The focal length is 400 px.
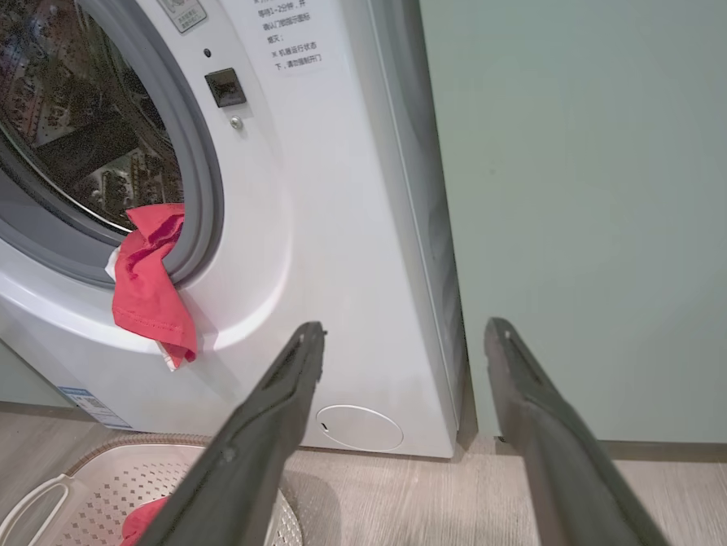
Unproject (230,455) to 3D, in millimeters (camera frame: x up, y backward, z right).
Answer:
(-31, -69, -22)

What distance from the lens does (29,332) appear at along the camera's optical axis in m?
0.55

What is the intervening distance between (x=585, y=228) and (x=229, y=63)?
263mm

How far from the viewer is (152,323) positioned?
15.88 inches

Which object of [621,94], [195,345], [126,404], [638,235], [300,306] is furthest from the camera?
[126,404]

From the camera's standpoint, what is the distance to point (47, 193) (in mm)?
496

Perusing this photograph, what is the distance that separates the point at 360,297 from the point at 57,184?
42.6cm

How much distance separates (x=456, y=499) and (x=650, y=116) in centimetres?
46.7

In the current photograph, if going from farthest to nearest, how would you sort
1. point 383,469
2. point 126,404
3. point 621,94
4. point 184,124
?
1. point 126,404
2. point 383,469
3. point 184,124
4. point 621,94

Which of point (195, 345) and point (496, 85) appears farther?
point (195, 345)

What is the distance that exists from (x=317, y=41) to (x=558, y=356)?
12.28 inches

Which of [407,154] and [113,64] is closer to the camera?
[407,154]

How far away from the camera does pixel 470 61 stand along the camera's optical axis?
0.21 meters

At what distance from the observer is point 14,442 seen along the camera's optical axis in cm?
81.0

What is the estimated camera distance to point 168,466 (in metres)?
0.51

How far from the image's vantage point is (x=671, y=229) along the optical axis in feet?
0.80

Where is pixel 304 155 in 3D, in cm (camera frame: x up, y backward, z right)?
(7.9, -27.2, -3.9)

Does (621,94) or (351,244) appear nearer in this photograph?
(621,94)

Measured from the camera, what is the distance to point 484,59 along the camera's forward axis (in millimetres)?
212

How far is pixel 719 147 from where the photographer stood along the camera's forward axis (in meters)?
0.21

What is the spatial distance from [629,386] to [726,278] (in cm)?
13.7

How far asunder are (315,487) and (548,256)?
456mm

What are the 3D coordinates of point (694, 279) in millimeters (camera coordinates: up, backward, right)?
(-5, -263, 240)
